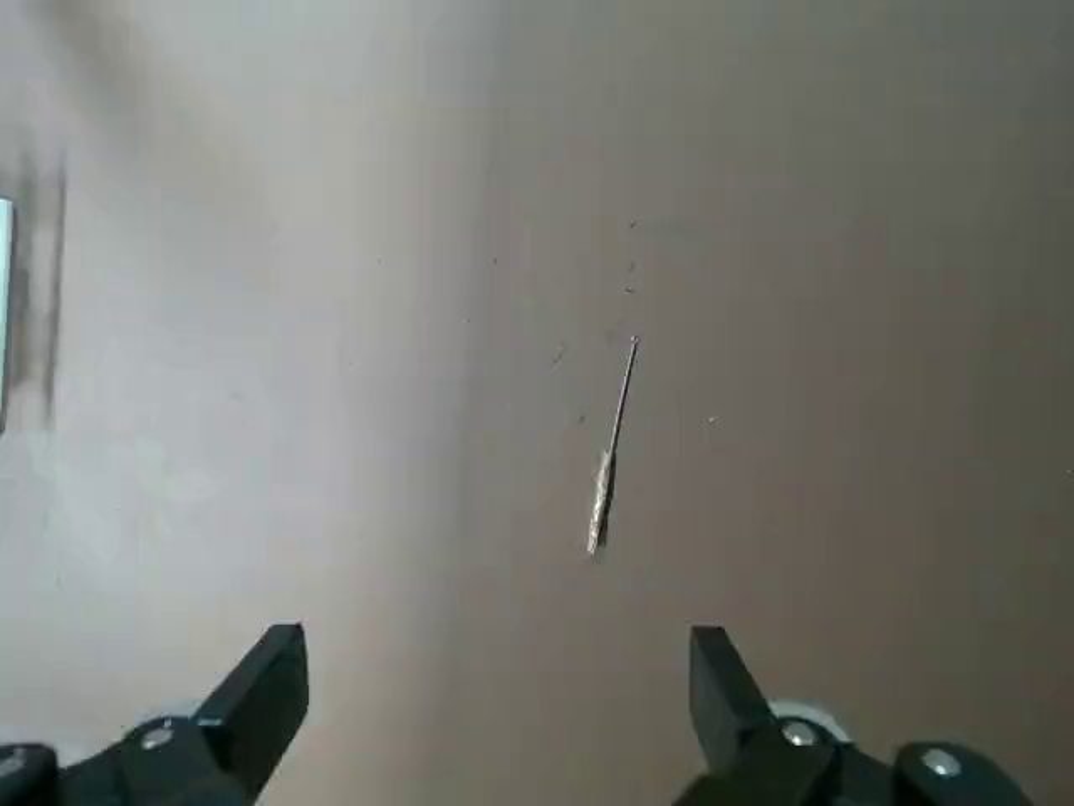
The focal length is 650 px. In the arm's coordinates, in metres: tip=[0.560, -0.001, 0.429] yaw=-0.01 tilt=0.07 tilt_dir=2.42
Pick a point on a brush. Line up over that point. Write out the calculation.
Brush: at (603, 491)
Where the gripper would land: (557, 433)
Error right in the image ~ 0.041 m
Error up in the image ~ -0.052 m
Image right, in the arm's axes = (cos(yaw), sin(yaw)) = (cos(-0.01), sin(-0.01)) = (1.000, -0.010)
Image up, in the arm's axes = (-sin(yaw), cos(yaw)) = (0.010, 1.000)
Move = error right * image right + error up * image up = 0.041 * (1.000, -0.010) + (-0.052) * (0.010, 1.000) = (0.040, -0.052) m
Goal = tip + move = (0.560, -0.001) + (0.040, -0.052) = (0.600, -0.053) m
Length of the move = sqrt(0.040**2 + (-0.052)**2) = 0.066 m
Lined up before the move (within 0.02 m)? 0.066 >= 0.02, so no
